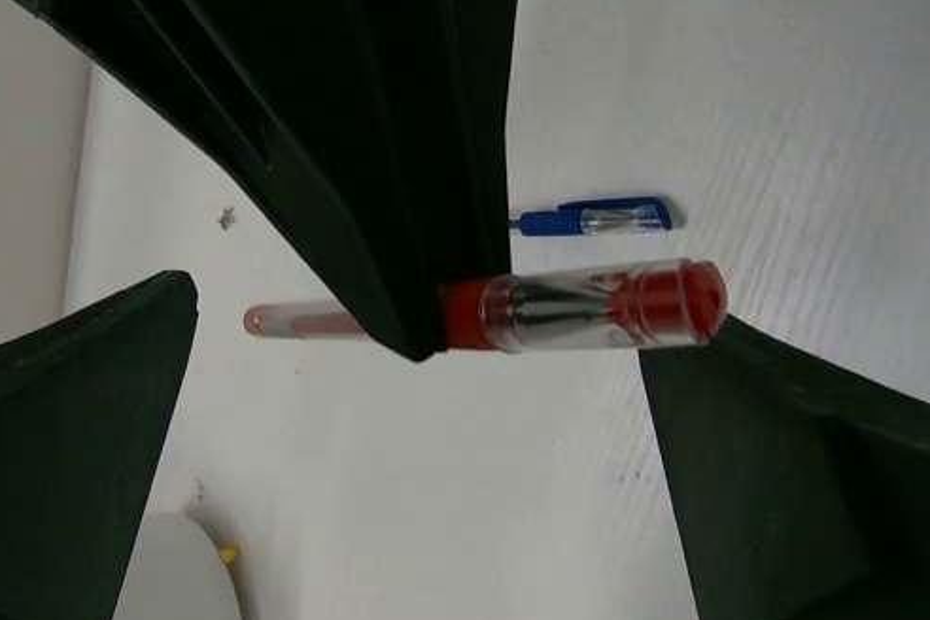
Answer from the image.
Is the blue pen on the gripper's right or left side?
right
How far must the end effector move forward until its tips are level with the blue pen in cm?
8.8 cm
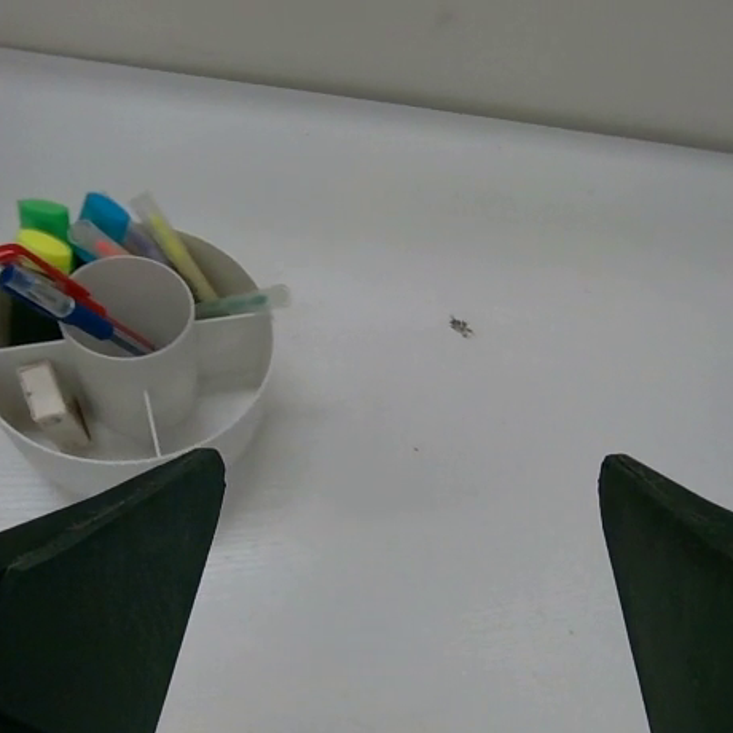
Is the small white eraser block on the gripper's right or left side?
left
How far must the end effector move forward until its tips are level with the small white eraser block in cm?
10.3 cm
